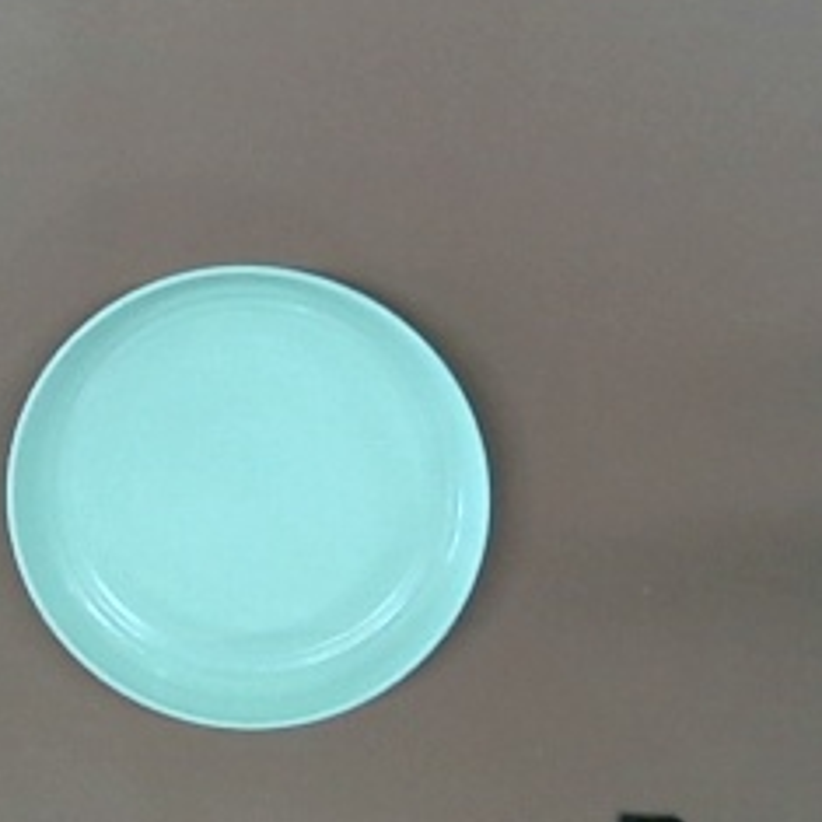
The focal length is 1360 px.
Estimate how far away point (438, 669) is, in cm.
58.9
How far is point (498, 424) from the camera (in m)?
0.568
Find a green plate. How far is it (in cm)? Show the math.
Position in the image: (250, 501)
Opposite edges: (8, 498), (491, 498)
Size in pixels = 491 - 8 = 483 px
Real size ~ 19.8 cm
Distance from the camera = focal length * real size / size in pixels = 1360 * 19.8 / 483 = 55.8 cm
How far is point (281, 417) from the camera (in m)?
0.568
